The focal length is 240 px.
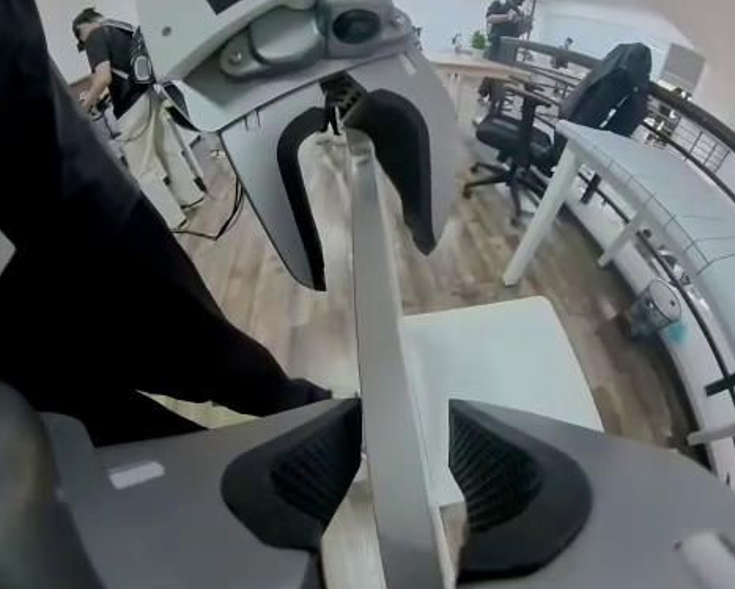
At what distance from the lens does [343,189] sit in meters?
1.513

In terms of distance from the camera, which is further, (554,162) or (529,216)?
(529,216)

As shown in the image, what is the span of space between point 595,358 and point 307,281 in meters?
1.231

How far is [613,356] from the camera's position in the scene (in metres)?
0.724

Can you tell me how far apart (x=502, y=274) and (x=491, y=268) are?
2.47 inches

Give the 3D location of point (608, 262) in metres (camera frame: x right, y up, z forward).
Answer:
(1.321, 0.163, 0.909)

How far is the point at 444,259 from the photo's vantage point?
112.4 cm

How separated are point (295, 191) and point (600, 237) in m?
1.661

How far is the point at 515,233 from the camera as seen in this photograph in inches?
45.55

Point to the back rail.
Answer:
[372, 329]

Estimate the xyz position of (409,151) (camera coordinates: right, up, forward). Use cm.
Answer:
(2.0, 7.3, 10.8)

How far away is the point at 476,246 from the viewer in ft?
3.742

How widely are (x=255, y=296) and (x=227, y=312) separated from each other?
16.6 cm

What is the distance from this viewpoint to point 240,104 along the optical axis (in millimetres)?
75

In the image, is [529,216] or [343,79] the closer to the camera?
[343,79]

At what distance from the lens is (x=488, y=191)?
1377 millimetres

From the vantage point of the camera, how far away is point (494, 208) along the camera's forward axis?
128.3 centimetres

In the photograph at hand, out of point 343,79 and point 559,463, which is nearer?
point 559,463
